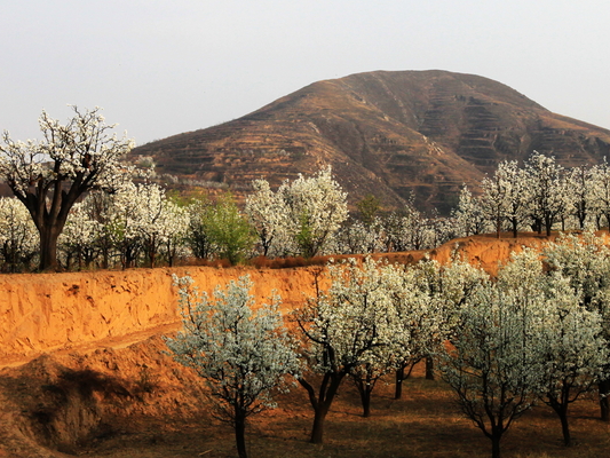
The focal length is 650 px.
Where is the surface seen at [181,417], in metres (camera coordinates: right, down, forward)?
(-5.79, 8.93, 32.10)

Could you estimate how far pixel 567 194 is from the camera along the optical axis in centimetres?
6837

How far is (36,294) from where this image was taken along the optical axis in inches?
1358

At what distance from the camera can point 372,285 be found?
2932 cm

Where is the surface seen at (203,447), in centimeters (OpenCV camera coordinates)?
(-426, 926, 2866)

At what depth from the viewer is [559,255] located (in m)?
34.9

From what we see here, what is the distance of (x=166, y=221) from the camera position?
172 feet

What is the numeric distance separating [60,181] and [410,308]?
22877 millimetres

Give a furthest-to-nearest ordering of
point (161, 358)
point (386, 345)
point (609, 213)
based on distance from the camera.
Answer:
point (609, 213) → point (161, 358) → point (386, 345)

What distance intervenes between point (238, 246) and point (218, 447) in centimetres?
3057

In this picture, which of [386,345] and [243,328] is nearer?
[243,328]

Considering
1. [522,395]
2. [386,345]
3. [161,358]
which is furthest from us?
[161,358]

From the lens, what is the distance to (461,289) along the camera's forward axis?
38639mm

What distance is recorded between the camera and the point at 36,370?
29737 millimetres

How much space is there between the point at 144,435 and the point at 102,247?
33.0 metres

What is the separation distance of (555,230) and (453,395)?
123 feet

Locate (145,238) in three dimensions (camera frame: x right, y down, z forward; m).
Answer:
(-12.20, 0.71, 52.13)

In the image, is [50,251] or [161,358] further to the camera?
[50,251]

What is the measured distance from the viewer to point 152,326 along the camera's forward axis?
40.3 meters

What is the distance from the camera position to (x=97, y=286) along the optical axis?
123 ft

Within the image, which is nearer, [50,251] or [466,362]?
[466,362]

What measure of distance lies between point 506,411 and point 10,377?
68.2 feet

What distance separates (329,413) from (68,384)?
41.6 ft
